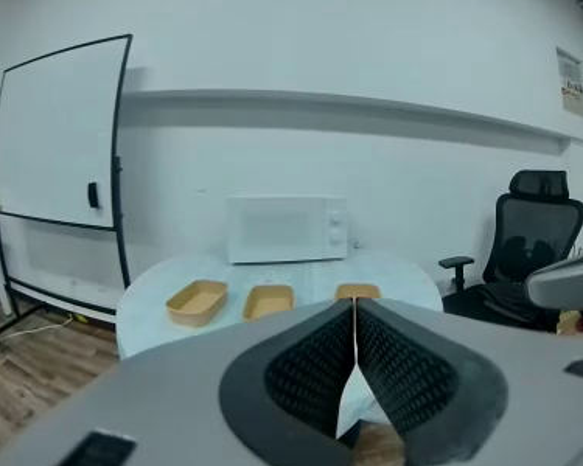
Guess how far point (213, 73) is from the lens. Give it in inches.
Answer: About 38.0 in
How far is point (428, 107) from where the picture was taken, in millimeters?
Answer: About 973 mm
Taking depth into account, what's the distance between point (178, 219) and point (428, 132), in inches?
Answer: About 59.5 in
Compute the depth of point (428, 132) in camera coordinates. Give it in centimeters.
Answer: About 111.3 cm
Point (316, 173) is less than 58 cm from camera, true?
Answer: Nope
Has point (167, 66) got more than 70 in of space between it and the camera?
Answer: Nope
